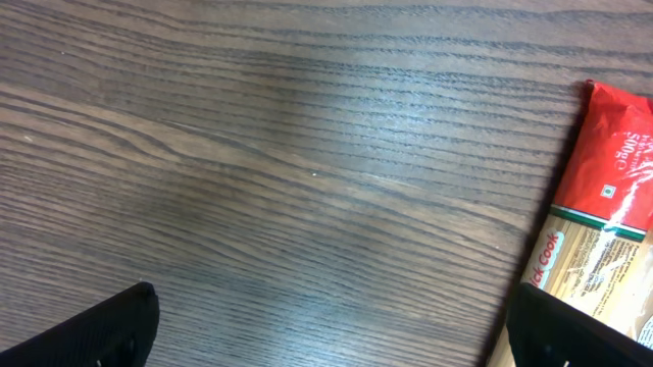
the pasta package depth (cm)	16.6
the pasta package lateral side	right
